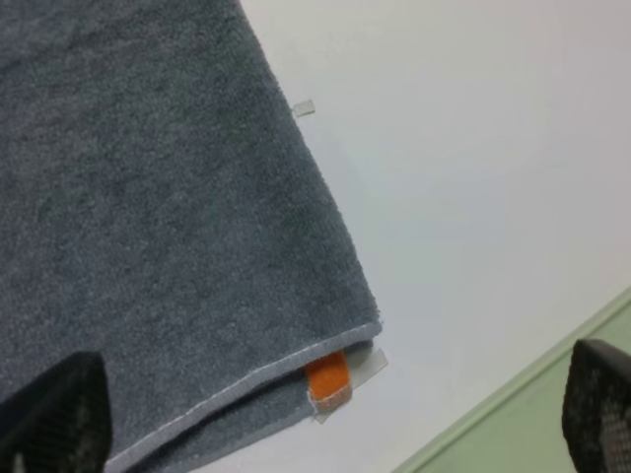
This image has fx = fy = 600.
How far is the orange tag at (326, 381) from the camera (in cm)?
24.9
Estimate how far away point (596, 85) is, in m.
0.292
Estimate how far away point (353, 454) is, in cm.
25.2
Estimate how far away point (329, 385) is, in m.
0.242
